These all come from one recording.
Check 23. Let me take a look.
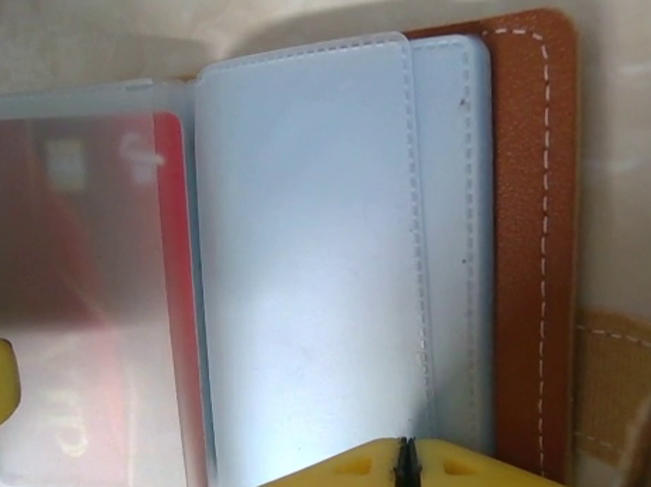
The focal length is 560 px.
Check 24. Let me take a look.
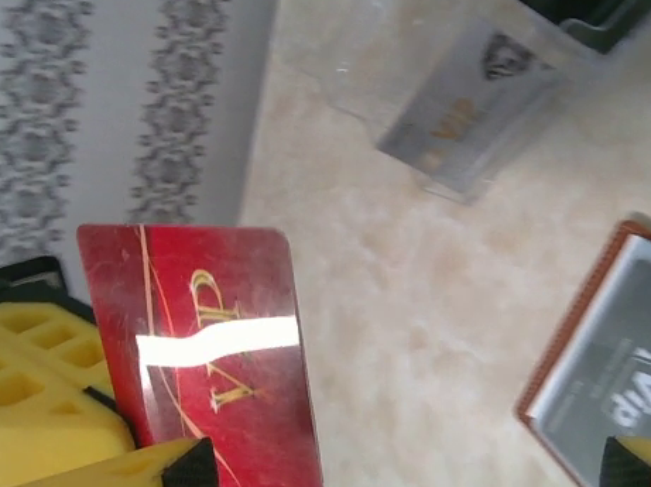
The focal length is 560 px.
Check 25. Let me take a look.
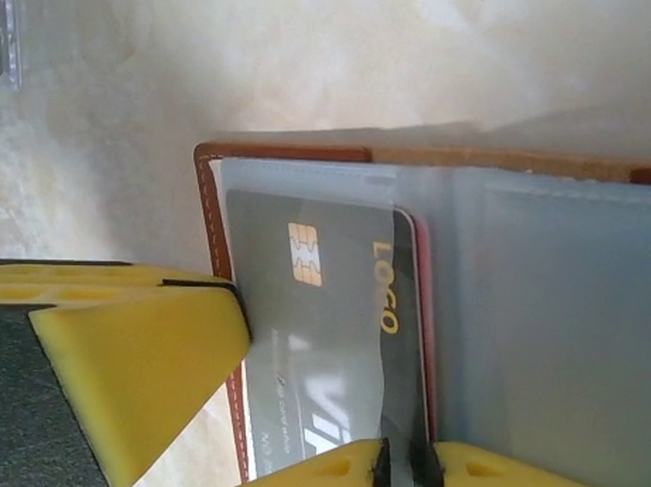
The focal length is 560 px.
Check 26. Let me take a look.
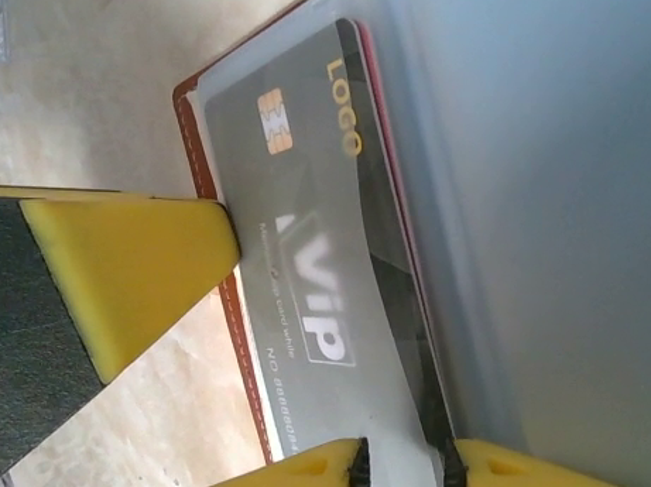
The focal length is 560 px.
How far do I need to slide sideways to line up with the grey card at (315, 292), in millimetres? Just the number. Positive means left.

+19

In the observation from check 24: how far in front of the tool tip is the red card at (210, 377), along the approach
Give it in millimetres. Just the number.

19

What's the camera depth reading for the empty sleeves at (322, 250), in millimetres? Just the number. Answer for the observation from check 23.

94

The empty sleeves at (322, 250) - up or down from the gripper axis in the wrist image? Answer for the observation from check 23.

up

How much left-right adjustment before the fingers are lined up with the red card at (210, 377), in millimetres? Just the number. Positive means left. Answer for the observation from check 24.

+39

